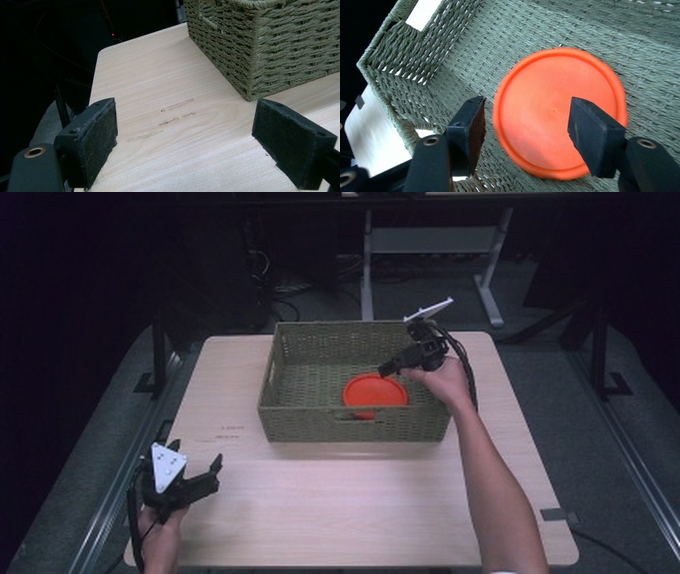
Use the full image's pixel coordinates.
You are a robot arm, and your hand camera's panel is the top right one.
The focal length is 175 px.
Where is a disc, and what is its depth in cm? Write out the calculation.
Location: (547, 99)
Opposite edges: (515, 163), (598, 59)
Span in pixels = √((598 − 515)² + (163 − 59)²) = 133 px
Actual span ≈ 14.5 cm
Depth = focal length × actual span ÷ span in pixels = 175 × 14.5 ÷ 133 = 19.1 cm
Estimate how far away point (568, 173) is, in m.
0.17
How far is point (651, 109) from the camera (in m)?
0.17
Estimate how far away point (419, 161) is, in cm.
5.6
